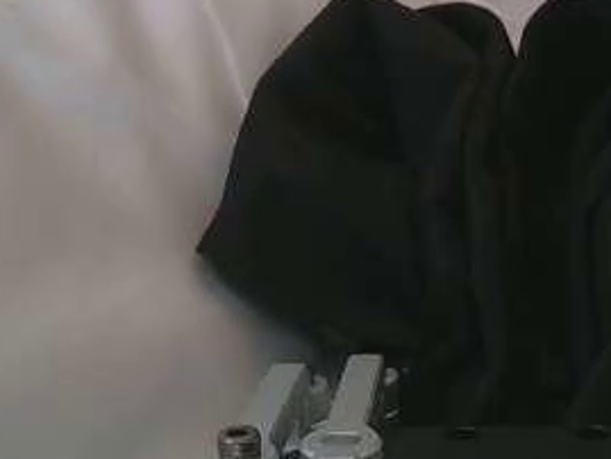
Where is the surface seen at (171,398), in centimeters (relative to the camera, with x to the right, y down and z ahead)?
(-2.4, 3.1, 17.4)

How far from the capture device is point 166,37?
0.220 meters

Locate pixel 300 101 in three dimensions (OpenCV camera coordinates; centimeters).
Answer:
(-0.1, -3.3, 23.2)

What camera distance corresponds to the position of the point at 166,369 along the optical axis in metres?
0.177

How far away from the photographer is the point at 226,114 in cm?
22.4

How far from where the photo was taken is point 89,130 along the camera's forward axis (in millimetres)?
189

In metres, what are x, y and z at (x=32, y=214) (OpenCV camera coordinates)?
(-0.048, -0.003, 0.171)

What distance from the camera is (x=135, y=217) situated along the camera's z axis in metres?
0.188

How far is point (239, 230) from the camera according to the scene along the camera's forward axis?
0.203 metres

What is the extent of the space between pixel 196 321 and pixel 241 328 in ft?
0.042

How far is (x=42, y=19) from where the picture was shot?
0.196 m

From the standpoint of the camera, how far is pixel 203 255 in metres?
0.197

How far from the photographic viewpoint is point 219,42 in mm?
234

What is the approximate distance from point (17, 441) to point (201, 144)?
3.28 inches
